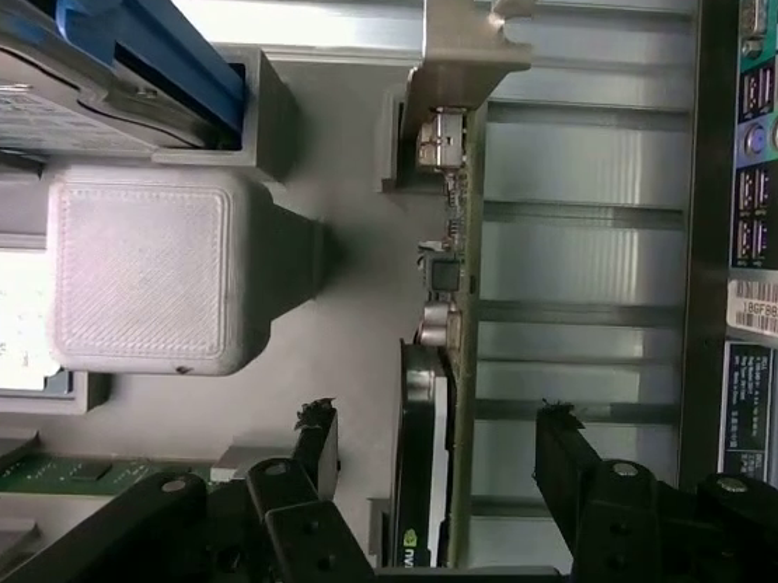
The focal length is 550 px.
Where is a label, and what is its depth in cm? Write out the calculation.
Location: (767, 310)
Opposite edges: (762, 334), (767, 283)
Apparent size = √((767 − 762)² + (334 − 283)²) = 51 px
Real size ≈ 1.8 cm
Depth = focal length × real size / apparent size = 550 × 1.8 / 51 = 19.4 cm
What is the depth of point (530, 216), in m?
0.22
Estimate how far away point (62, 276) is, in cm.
7.4
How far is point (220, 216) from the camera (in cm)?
7.3
